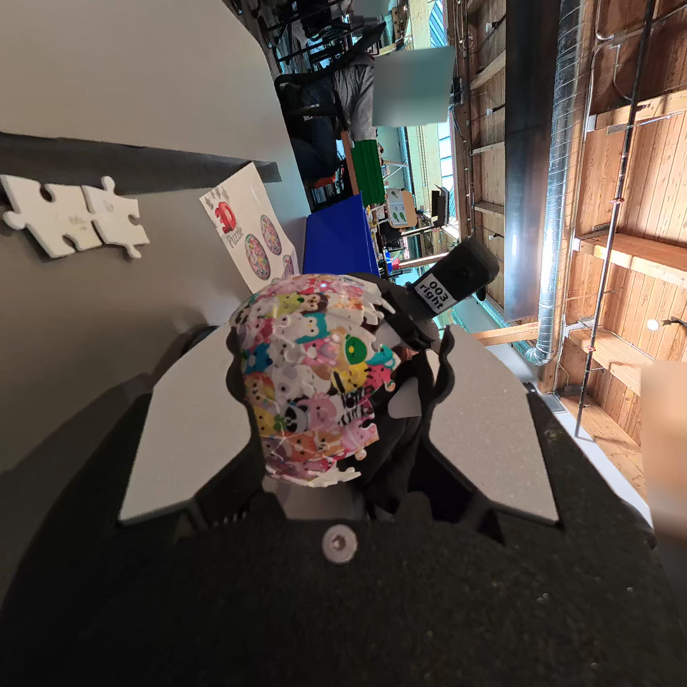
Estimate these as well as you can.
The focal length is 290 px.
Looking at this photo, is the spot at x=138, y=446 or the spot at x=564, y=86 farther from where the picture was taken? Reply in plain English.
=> The spot at x=564, y=86 is deeper.
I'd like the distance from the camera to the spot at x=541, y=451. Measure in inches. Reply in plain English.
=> Depth: 2.7 inches.
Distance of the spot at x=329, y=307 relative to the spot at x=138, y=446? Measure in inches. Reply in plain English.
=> My estimate is 3.6 inches.
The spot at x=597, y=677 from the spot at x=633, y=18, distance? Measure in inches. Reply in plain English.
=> I get 187.9 inches.
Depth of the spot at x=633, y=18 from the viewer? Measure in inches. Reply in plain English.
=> Maybe 103.9 inches.
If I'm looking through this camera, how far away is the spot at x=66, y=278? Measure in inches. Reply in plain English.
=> About 4.6 inches from the camera.
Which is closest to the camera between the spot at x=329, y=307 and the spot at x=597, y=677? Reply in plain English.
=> The spot at x=597, y=677 is in front.
